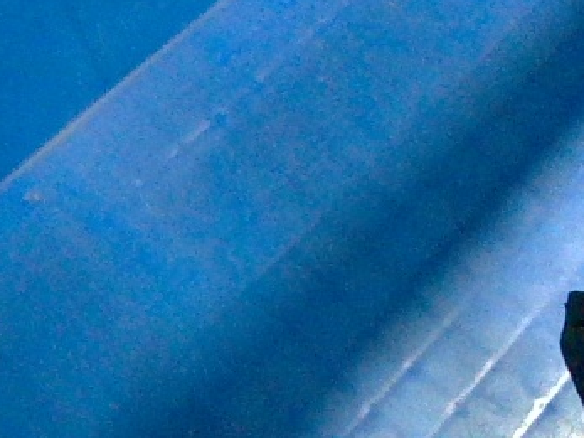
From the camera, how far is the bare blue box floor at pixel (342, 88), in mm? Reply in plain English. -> The bare blue box floor at pixel (342, 88) is at a depth of 302 mm.
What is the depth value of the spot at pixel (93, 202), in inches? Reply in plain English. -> The range from the camera to the spot at pixel (93, 202) is 10.9 in.
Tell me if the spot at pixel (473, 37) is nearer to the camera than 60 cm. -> yes
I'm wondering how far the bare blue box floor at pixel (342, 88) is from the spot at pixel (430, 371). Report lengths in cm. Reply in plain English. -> Going straight from the spot at pixel (430, 371) to the bare blue box floor at pixel (342, 88) covers 12.5 cm.
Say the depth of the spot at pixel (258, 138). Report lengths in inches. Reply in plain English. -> The distance from the camera to the spot at pixel (258, 138) is 11.5 in.
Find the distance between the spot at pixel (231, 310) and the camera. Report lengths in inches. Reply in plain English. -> The distance between the lens and the spot at pixel (231, 310) is 10.4 in.
